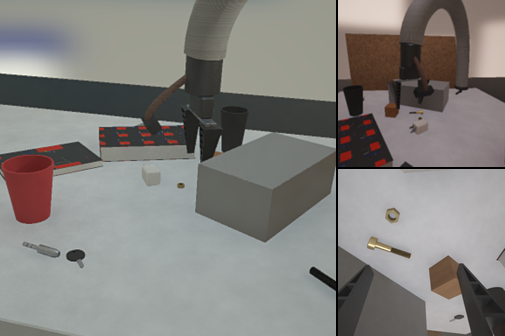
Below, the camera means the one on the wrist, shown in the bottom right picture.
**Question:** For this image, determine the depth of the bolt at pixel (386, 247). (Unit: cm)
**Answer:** 13.3 cm from the camera.

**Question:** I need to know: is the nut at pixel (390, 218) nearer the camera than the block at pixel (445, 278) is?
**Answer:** Yep

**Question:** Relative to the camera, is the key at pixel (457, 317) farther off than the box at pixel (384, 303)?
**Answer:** Yep

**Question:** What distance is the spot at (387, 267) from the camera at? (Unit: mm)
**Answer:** 172 mm.

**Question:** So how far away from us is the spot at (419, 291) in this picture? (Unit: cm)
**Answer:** It's 22.2 cm away.

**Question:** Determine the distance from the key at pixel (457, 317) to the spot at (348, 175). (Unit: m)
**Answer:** ~0.379 m

